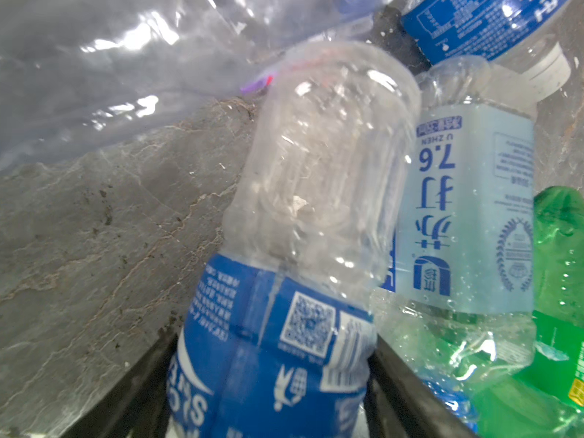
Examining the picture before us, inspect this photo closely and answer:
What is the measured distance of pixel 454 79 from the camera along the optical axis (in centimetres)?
10.7

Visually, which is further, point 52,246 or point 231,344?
point 52,246

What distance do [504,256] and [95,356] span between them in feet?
0.553

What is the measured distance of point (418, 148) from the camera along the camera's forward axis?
0.113 meters

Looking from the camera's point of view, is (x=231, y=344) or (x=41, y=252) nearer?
(x=231, y=344)

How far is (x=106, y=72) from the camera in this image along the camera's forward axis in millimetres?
95

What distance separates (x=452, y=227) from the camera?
10.3 centimetres

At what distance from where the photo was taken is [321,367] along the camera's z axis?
6.2 cm

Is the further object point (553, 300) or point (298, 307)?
point (553, 300)

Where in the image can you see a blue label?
(298, 303)

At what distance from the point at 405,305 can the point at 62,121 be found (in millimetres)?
162

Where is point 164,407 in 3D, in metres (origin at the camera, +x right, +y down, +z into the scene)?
(-0.039, 0.054, 0.074)

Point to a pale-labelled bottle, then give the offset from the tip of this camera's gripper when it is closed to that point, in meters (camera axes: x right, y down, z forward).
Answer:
(468, 212), offset (0.078, -0.049, 0.007)

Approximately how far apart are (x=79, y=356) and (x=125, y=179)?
6.9 centimetres

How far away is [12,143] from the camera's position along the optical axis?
0.083 meters

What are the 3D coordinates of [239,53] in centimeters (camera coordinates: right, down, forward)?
(-2.7, -7.8, 11.8)

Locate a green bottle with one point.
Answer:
(571, 303)

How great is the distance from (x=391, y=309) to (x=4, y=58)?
190 millimetres

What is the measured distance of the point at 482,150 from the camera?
10.4 cm

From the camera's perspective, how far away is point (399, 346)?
0.122 m
